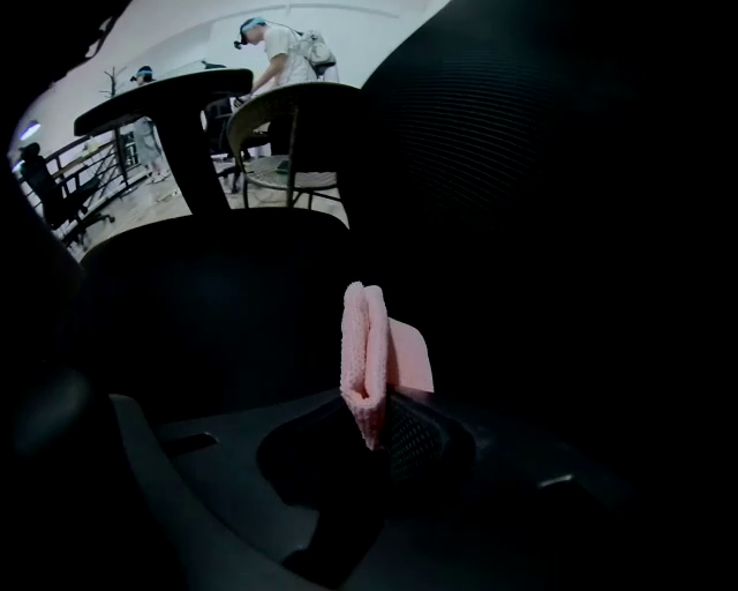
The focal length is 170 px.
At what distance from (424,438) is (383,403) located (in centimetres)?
2.7

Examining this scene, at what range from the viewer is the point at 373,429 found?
0.270ft

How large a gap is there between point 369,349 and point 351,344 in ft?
0.035

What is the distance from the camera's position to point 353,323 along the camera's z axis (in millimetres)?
98

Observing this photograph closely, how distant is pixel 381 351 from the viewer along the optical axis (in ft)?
0.311

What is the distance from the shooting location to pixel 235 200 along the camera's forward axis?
102.0 cm

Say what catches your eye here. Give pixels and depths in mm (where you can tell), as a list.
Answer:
- dark seat (220,324)
- cloth (375,359): 92 mm

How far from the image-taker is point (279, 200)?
1.132 metres

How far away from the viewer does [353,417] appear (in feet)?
0.266

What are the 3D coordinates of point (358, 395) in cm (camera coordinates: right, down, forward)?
(-0.6, 5.0, 8.1)

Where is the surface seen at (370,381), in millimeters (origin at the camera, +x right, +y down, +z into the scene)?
(0, 44, 86)

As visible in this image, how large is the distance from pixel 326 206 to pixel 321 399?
4.634ft

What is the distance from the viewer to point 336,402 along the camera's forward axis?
2.99 inches

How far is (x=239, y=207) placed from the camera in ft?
3.192
